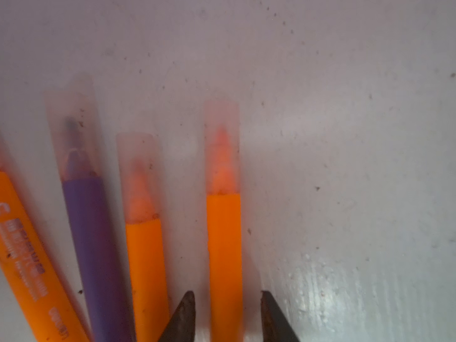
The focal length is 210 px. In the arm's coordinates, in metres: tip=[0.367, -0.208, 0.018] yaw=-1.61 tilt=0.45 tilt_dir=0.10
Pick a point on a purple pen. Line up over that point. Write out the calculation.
Purple pen: pixel (93, 248)
Where the gripper would land: (225, 307)
Error right in the image ≈ -0.060 m
Error up in the image ≈ 0.025 m
Image right, in the arm's axes = (cos(yaw), sin(yaw)) = (cos(-1.61), sin(-1.61)) = (-0.039, -0.999)
Image up, in the arm's axes = (-sin(yaw), cos(yaw)) = (0.999, -0.039)
Move = error right × image right + error up × image up = -0.060 × (-0.039, -0.999) + 0.025 × (0.999, -0.039) = (0.027, 0.059) m
New position = tip + move = (0.367, -0.208) + (0.027, 0.059) = (0.394, -0.149) m
Distance to move = √(0.027² + 0.059²) = 0.065 m
Lined up to begin with (within 0.02 m)? 0.065 ≥ 0.02, so no
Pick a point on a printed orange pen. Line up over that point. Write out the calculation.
Printed orange pen: pixel (18, 255)
Where the gripper would land: (225, 307)
Error right in the image ≈ -0.095 m
Error up in the image ≈ 0.021 m
Image right, in the arm's axes = (cos(yaw), sin(yaw)) = (cos(-1.61), sin(-1.61)) = (-0.039, -0.999)
Image up, in the arm's axes = (-sin(yaw), cos(yaw)) = (0.999, -0.039)
Move = error right × image right + error up × image up = -0.095 × (-0.039, -0.999) + 0.021 × (0.999, -0.039) = (0.025, 0.094) m
New position = tip + move = (0.367, -0.208) + (0.025, 0.094) = (0.392, -0.114) m
Distance to move = √(0.025² + 0.094²) = 0.097 m
Lined up to begin with (within 0.02 m)? 0.097 ≥ 0.02, so no
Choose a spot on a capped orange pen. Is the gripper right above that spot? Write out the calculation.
Capped orange pen: pixel (223, 248)
Where the gripper would land: (225, 307)
Error right in the image ≈ 0.000 m
Error up in the image ≈ 0.026 m
Image right, in the arm's axes = (cos(yaw), sin(yaw)) = (cos(-1.61), sin(-1.61)) = (-0.039, -0.999)
Image up, in the arm's axes = (-sin(yaw), cos(yaw)) = (0.999, -0.039)
Move = error right × image right + error up × image up = 0.000 × (-0.039, -0.999) + 0.026 × (0.999, -0.039) = (0.026, -0.001) m
New position = tip + move = (0.367, -0.208) + (0.026, -0.001) = (0.393, -0.209) m
Distance to move = √(0.026² + (-0.001)²) = 0.026 m
Lined up (within 0.02 m)? 0.026 ≥ 0.02, so no
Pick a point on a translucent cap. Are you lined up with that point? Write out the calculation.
Translucent cap: pixel (221, 147)
Where the gripper would land: (225, 307)
Error right in the image ≈ -0.002 m
Error up in the image ≈ 0.067 m
Image right, in the arm's axes = (cos(yaw), sin(yaw)) = (cos(-1.61), sin(-1.61)) = (-0.039, -0.999)
Image up, in the arm's axes = (-sin(yaw), cos(yaw)) = (0.999, -0.039)
Move = error right × image right + error up × image up = -0.002 × (-0.039, -0.999) + 0.067 × (0.999, -0.039) = (0.067, -0.001) m
New position = tip + move = (0.367, -0.208) + (0.067, -0.001) = (0.434, -0.209) m
Distance to move = √(0.067² + (-0.001)²) = 0.067 m
Lined up (within 0.02 m)? 0.067 ≥ 0.02, so no
